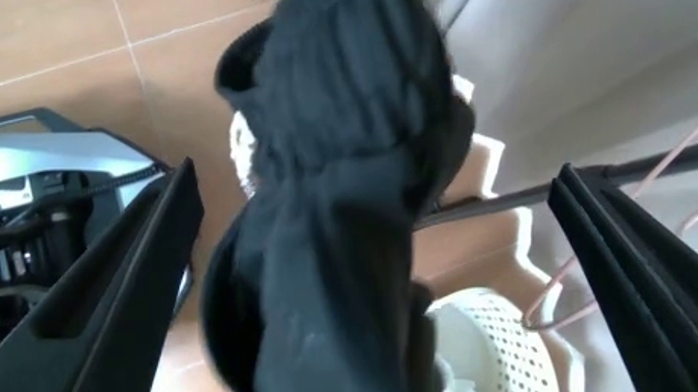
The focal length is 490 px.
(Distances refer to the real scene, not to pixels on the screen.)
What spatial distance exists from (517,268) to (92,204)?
3.335ft

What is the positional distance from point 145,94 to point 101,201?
0.33 m

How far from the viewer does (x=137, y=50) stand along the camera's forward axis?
3.974 ft

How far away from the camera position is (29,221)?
95.7 cm

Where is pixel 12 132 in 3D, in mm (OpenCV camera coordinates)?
(-684, -129, 982)

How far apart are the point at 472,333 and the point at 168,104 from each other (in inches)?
36.37

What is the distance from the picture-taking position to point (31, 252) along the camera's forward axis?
0.96 meters

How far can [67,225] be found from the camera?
98.6 cm

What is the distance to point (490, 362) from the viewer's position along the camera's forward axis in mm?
1143

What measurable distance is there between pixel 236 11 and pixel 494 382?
109.2 cm

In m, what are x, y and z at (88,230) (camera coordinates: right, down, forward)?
(-0.538, 0.071, 1.000)

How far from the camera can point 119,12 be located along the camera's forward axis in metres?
1.21

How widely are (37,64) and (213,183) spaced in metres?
0.52

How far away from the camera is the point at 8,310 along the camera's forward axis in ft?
3.33

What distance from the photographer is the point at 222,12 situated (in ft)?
4.08

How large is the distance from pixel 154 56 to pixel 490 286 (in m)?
1.02

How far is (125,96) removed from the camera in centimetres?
120.0

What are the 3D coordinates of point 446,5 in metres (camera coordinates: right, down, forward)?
(0.229, -0.450, 1.173)
